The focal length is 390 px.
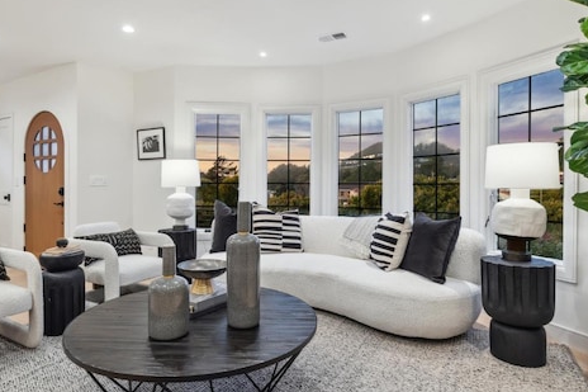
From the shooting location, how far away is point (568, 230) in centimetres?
296

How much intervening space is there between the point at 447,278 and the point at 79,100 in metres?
4.42

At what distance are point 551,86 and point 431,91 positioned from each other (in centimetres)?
112

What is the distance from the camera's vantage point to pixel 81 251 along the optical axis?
285cm

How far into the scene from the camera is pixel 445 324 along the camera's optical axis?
2.66 metres

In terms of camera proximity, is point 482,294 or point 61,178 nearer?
point 482,294

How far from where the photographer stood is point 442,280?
111 inches

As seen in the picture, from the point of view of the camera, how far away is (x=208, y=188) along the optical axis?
4992 mm

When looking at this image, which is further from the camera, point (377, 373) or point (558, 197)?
point (558, 197)

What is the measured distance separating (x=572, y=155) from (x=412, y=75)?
2.34 metres

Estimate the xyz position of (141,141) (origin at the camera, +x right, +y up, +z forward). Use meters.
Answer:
(-2.02, 0.72, 5.01)

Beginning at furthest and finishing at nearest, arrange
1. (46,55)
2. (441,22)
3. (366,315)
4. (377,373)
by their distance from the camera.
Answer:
1. (46,55)
2. (441,22)
3. (366,315)
4. (377,373)

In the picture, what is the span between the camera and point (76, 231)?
11.0 feet

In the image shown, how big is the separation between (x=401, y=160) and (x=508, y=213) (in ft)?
6.56

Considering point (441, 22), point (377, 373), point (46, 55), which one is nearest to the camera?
point (377, 373)

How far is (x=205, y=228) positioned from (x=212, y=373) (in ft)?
11.9

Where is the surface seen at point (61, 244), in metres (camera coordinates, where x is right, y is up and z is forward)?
(-1.71, -0.35, 2.78)

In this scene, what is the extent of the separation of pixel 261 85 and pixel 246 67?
29 cm

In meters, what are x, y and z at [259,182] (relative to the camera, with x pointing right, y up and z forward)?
(-0.45, 0.18, 4.92)

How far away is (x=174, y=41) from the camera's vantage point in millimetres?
3957

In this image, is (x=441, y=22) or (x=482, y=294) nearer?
(x=482, y=294)

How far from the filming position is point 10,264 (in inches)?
101

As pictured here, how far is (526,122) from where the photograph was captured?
11.2 ft
